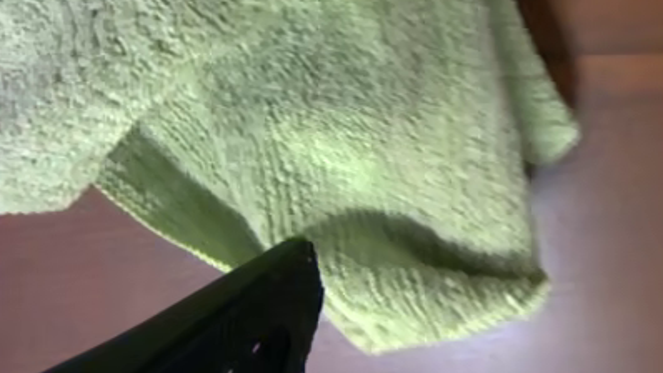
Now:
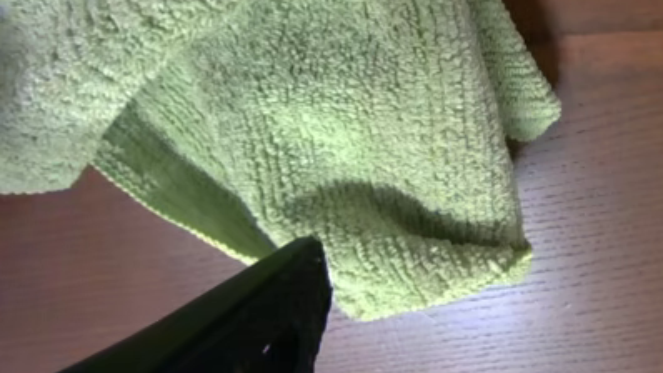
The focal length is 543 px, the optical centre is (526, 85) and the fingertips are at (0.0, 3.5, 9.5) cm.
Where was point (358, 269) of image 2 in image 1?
[369, 301]
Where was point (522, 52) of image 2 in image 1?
[541, 76]
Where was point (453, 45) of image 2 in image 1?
[475, 74]
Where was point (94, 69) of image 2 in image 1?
[99, 92]
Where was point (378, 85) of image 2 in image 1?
[396, 114]
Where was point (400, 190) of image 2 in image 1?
[414, 219]
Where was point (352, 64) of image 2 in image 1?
[369, 91]
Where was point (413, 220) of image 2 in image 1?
[427, 250]
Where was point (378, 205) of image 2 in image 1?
[391, 235]
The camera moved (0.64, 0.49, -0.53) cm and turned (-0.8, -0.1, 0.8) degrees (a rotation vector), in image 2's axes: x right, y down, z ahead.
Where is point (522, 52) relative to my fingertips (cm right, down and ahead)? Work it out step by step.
Same point in image 1: (541, 76)
Lens distortion: small
Without the rotation = (541, 76) rotated by (0.8, 0.1, -0.8) degrees = (542, 68)
Disparity in x = 542 - 522 = 20 px
Pixels from centre = 542 - 526 = 16 px
Depth = (focal length × move right - pixels from centre × move ahead) / disparity = (543 × 0.64 - 16 × (-0.53)) / 20 = (347.52 - (-8.48)) / 20 = 356 / 20 = 17.8 cm
Right of the camera = (x - centre x) × depth / focal length = (522 - 526) × 17.8 / 543 = -0.1 cm
Down from the camera = (y - centre y) × depth / focal length = (52 - 85) × 17.8 / 543 = -1.1 cm
From the fingertips = (right, down, depth) - fingertips = (-0.1, -1.1, 17.8) - (0.0, 3.5, 9.5) = (-0.1, -4.6, 8.3) cm
Would the fingertips close on that exact spot? no
